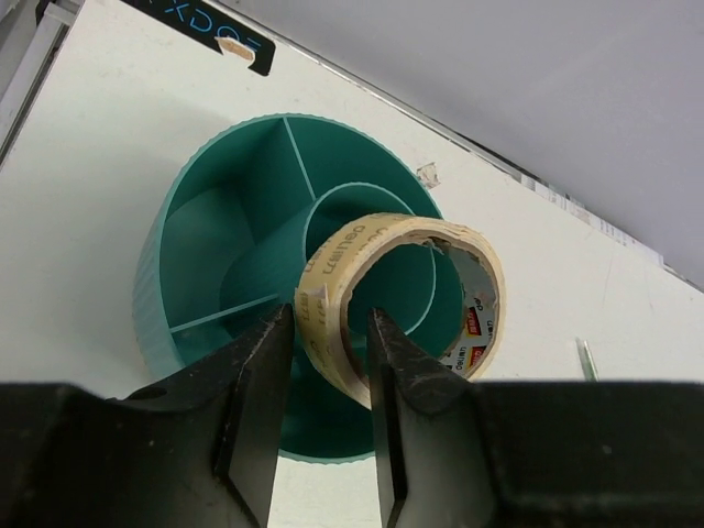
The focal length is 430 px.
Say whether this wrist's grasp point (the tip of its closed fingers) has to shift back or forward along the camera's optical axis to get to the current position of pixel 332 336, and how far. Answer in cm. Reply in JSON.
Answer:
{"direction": "back", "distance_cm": 2.5}

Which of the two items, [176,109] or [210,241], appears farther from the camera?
[176,109]

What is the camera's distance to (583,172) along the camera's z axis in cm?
48.5

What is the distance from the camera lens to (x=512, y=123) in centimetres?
42.9

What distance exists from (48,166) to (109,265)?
0.059m

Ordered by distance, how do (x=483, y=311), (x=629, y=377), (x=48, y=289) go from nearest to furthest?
(x=483, y=311) → (x=48, y=289) → (x=629, y=377)

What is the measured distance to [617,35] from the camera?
324 mm

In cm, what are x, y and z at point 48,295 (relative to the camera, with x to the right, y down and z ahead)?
(-14.2, 1.3, 20.6)

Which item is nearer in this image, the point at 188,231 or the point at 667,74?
the point at 188,231

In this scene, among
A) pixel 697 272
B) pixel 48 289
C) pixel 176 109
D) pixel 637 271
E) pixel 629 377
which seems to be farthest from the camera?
pixel 697 272

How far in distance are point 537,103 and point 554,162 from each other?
0.333ft

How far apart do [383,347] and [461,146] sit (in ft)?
1.271

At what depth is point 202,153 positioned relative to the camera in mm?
163

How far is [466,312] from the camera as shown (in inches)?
7.31

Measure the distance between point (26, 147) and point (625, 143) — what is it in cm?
50.1

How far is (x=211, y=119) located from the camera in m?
0.275

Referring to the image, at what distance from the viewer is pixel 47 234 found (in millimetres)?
212

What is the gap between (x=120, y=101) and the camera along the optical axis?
0.247m

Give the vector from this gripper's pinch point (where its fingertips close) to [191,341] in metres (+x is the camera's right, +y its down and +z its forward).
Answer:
(-0.068, 0.019, 0.059)

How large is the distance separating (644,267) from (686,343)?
0.122 meters

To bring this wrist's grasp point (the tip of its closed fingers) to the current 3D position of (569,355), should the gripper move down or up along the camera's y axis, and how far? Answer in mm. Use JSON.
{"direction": "down", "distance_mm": 69}

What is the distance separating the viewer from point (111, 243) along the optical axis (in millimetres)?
227

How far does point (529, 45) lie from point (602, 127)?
0.441ft

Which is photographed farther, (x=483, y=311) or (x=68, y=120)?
(x=68, y=120)

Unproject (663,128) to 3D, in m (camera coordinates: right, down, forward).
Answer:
(0.305, -0.133, 0.407)

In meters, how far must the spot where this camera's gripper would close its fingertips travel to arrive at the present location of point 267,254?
0.046

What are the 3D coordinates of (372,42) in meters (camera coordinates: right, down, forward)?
(0.023, -0.185, 0.352)
